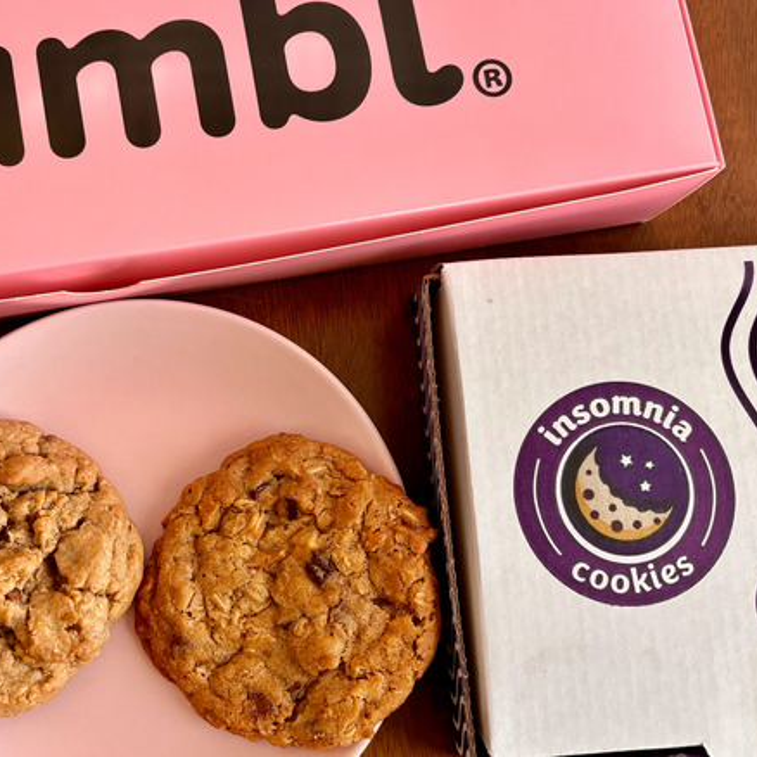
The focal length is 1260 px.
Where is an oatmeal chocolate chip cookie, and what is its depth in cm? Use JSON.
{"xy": [291, 597], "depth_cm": 37.5}
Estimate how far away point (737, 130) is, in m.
0.439
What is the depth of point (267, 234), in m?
0.369
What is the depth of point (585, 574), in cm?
36.8
